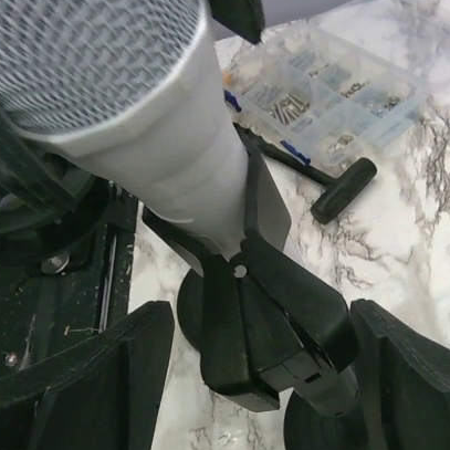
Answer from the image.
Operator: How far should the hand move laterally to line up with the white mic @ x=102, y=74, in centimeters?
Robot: Taken left-right from the claw, the white mic @ x=102, y=74 is located 2.3 centimeters left.
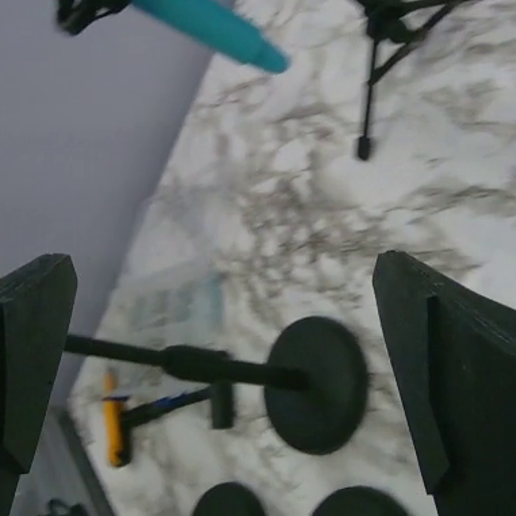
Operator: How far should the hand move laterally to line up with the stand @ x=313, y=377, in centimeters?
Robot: Taken left-right from the claw, the stand @ x=313, y=377 is located 6.2 centimeters right.
